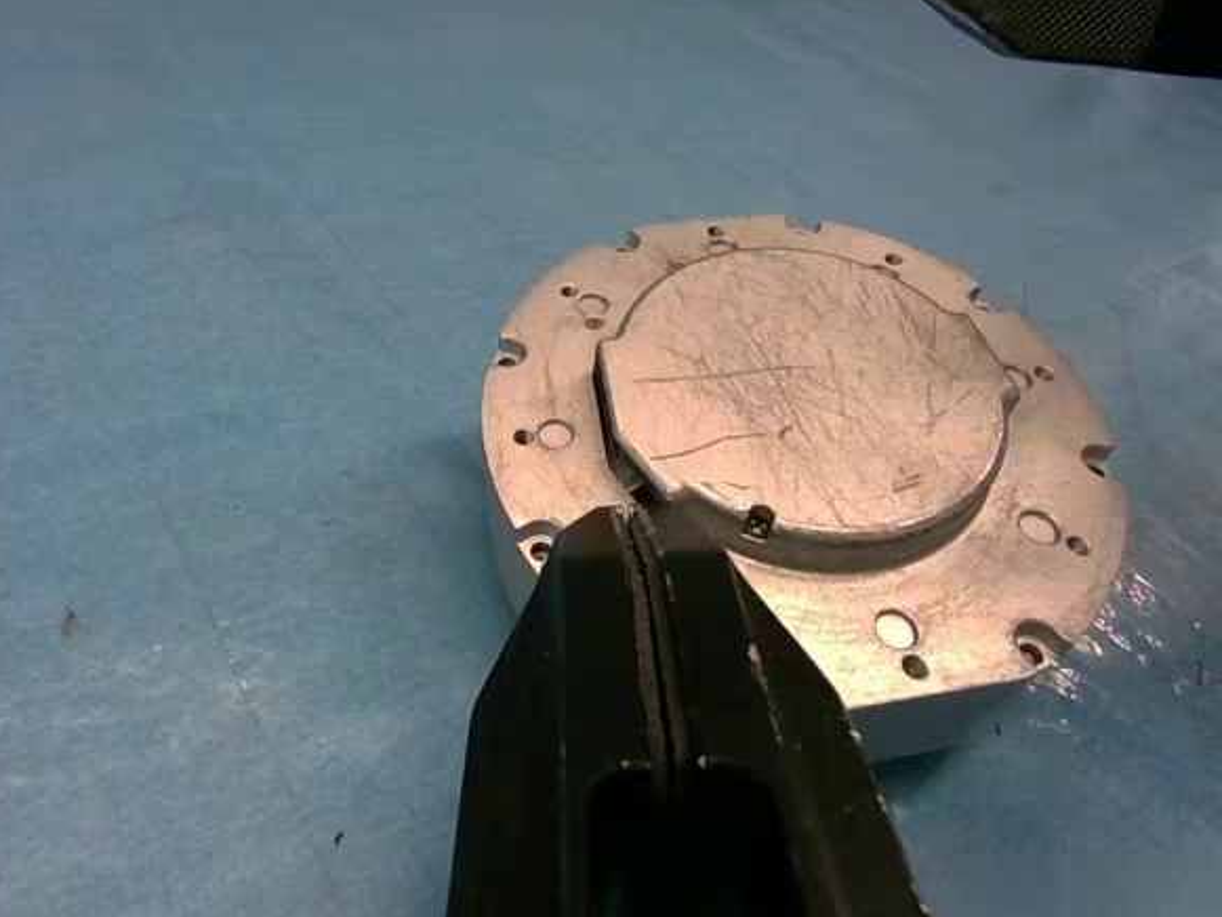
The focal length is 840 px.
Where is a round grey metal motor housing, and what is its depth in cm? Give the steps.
Location: (882, 442)
Opposite edges: (501, 338), (1106, 593)
Size in pixels = √((1106 - 501)² + (593 - 338)²) = 657 px
True size ≈ 9.5 cm
Distance = focal length × true size / size in pixels = 840 × 9.5 / 657 = 12.1 cm
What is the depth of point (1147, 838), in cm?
13.2
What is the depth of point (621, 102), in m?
0.321
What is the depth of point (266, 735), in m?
0.115
